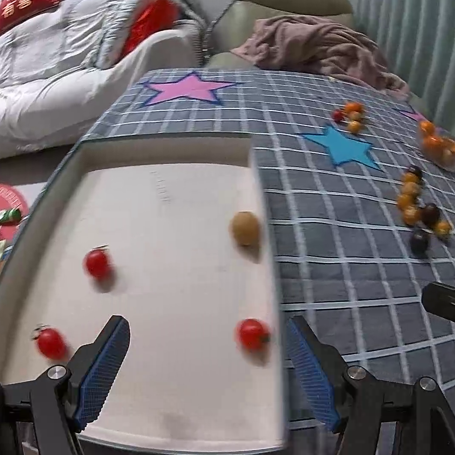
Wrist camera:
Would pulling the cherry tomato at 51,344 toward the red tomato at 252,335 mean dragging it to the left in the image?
no
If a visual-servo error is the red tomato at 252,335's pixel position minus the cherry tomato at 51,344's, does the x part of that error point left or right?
right
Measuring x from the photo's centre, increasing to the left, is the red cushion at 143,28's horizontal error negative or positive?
positive
